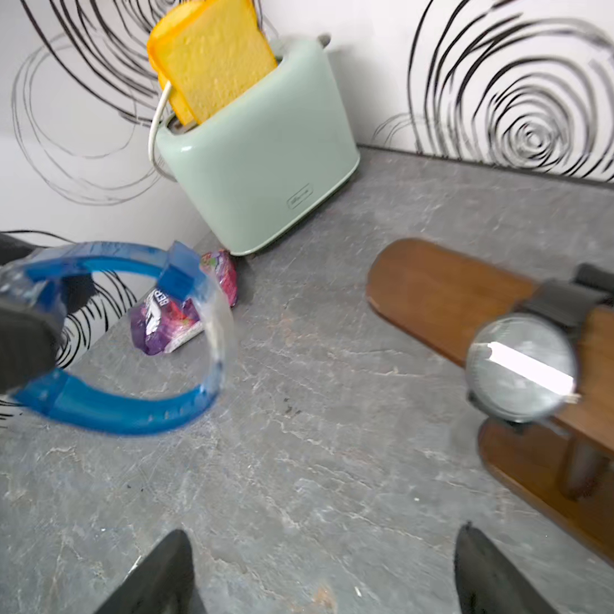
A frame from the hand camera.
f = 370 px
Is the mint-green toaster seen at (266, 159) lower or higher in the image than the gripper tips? In the image, the mint-green toaster seen at (266, 159) appears higher than the gripper tips.
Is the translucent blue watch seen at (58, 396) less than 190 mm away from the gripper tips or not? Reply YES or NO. YES
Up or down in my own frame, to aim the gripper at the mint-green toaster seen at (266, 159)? In the tool frame, the vertical direction toward the mint-green toaster seen at (266, 159) is up.
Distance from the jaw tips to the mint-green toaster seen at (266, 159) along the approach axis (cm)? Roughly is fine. Moving straight along its axis, the tool tip reaches the level of the mint-green toaster seen at (266, 159) after 42 cm.
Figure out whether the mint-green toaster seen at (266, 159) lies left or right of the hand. To bring the tool in line with the mint-green toaster seen at (266, 159), nudge it left.
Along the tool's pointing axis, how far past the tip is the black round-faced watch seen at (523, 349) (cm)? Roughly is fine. The along-axis distance from the fingertips to the black round-faced watch seen at (523, 349) works out to 7 cm.
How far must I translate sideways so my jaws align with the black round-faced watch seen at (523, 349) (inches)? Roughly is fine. The arm's lateral step to align the jaws with the black round-faced watch seen at (523, 349) is 3 in right.
